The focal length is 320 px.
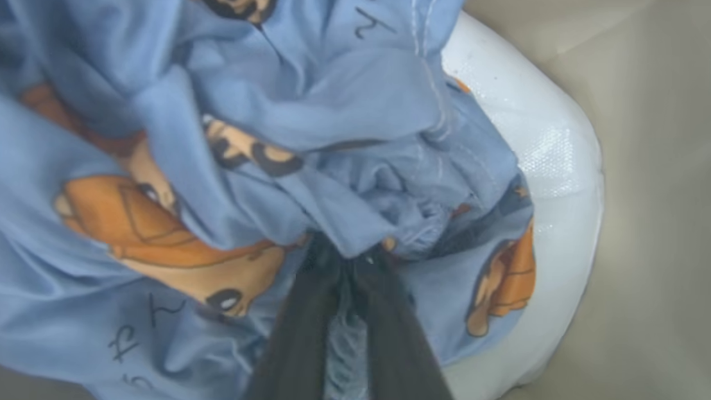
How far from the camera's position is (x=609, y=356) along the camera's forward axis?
275mm

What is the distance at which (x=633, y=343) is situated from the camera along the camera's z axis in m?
0.269

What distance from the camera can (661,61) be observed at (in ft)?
0.675

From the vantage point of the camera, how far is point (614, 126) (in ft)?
0.836

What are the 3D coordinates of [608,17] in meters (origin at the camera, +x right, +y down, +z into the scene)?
(0.147, -0.107, 0.174)

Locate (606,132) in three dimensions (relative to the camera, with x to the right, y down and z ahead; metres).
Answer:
(0.211, -0.056, 0.258)

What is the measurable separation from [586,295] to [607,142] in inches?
5.27

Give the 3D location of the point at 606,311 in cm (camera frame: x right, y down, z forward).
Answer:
(22.1, 9.9, 27.4)

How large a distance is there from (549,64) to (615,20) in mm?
75

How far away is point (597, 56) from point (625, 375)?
27.3 centimetres

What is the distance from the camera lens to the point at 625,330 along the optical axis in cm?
27.0

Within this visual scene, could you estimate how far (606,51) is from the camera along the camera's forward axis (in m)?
0.213

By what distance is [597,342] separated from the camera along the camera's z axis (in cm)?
27.6

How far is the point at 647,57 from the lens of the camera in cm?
20.5

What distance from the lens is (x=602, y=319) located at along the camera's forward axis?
27.5cm
